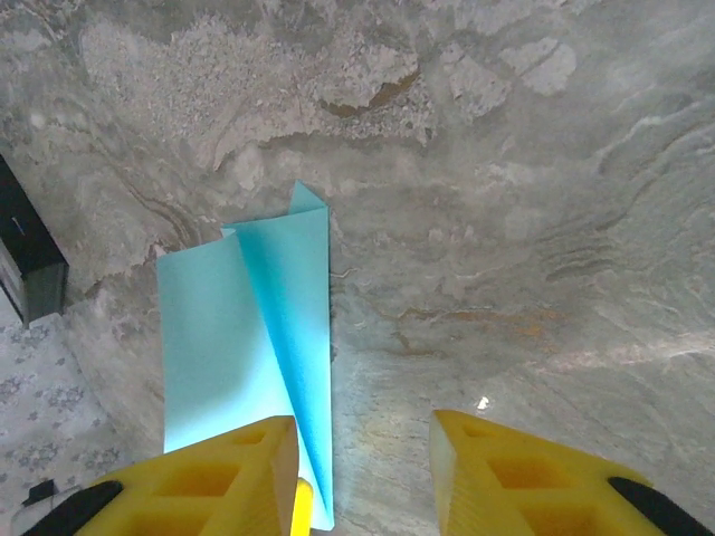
How far is pixel [53, 91] from me, looking through this camera? Roughly is fine.
It's 30 cm away.
Which of pixel [593, 319] and pixel [324, 232] is at the greater distance from the camera?
Looks like pixel [324, 232].
What's the distance from my viewpoint to pixel [251, 166]? Roughly is fine.
I'd say 18 cm.
what's the real distance pixel [385, 130] to pixel [251, 166]
Roughly is fine.
Looks like 7 cm.
Guess how far pixel [385, 130] is from the lens. Roughly is fine.
Maybe 13 cm.
